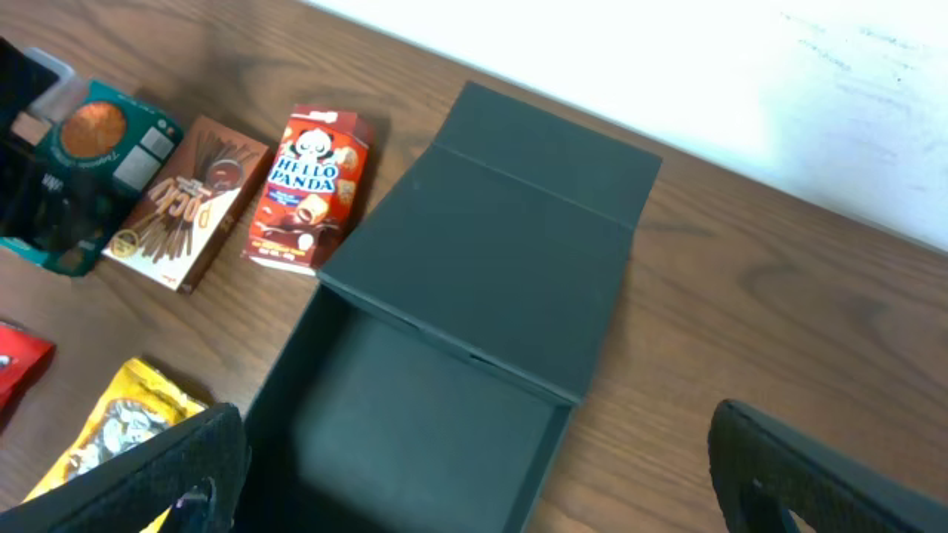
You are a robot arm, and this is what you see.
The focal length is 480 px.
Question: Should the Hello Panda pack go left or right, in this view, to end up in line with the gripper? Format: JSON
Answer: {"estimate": "right"}

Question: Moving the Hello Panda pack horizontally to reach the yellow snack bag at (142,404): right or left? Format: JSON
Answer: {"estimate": "left"}

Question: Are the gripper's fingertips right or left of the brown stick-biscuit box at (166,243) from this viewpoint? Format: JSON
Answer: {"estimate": "right"}

